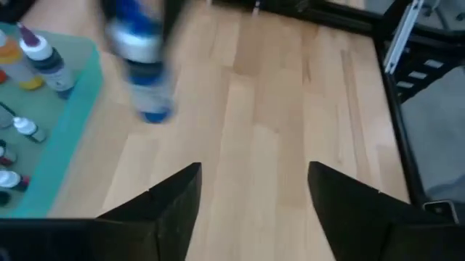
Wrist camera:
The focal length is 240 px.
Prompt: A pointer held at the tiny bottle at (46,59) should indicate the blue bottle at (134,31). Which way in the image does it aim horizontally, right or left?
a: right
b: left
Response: a

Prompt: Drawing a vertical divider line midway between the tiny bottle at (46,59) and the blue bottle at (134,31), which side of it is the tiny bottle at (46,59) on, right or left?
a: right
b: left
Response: b

